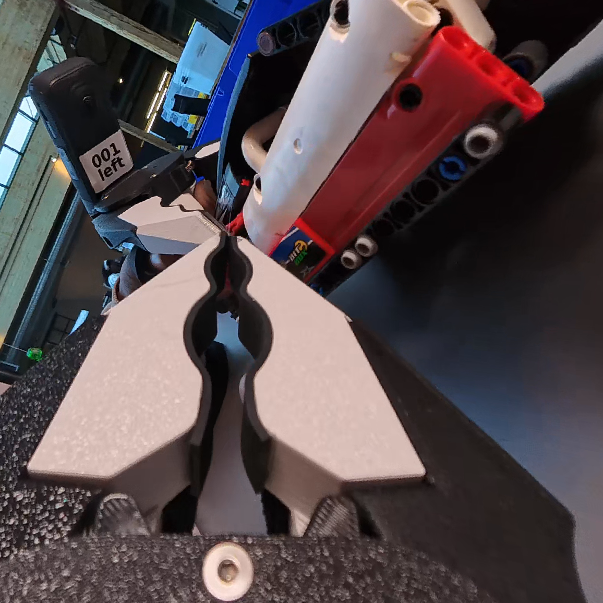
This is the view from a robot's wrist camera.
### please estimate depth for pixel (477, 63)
~9.1 centimetres

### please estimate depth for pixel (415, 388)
~8.5 centimetres

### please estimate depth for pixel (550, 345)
~13.9 centimetres

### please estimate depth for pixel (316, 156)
~11.9 centimetres

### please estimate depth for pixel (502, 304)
~15.9 centimetres

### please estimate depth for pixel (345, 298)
~25.6 centimetres

